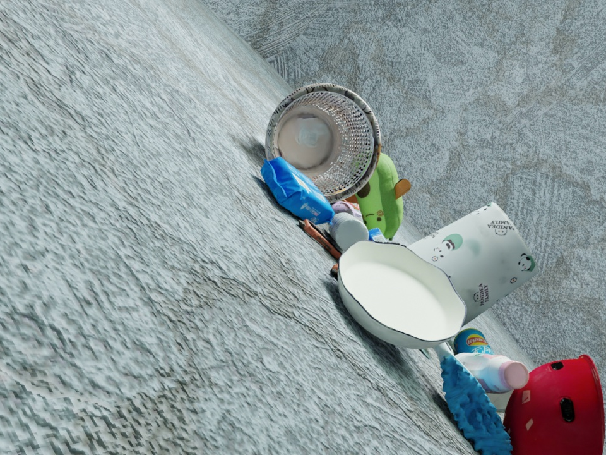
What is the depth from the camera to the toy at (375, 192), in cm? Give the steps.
Edge pixels: (405, 178), (368, 228)
Actual span across the line of sight ≈ 13.3 cm
Span in the image = sqrt((405 - 368)^2 + (228 - 178)^2) = 62 px
Focal length ≈ 580 px
Distance from the camera = focal length * actual span / span in the image = 580 * 13.3 / 62 = 124.4 cm
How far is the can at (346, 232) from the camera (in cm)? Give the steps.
Edge pixels: (336, 213), (352, 245)
Actual span across the line of sight ≈ 6.5 cm
Span in the image = sqrt((352 - 336)^2 + (245 - 213)^2) = 36 px
Distance from the camera = focal length * actual span / span in the image = 580 * 6.5 / 36 = 104.7 cm
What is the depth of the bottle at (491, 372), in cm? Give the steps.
Edge pixels: (458, 360), (526, 366)
Actual span across the line of sight ≈ 10.9 cm
Span in the image = sqrt((526 - 458)^2 + (366 - 360)^2) = 68 px
Distance from the camera = focal length * actual span / span in the image = 580 * 10.9 / 68 = 93.0 cm
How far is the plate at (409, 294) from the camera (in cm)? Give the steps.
Edge pixels: (339, 258), (455, 335)
Actual span across the line of sight ≈ 20.7 cm
Span in the image = sqrt((455 - 339)^2 + (335 - 258)^2) = 139 px
Distance from the camera = focal length * actual span / span in the image = 580 * 20.7 / 139 = 86.4 cm
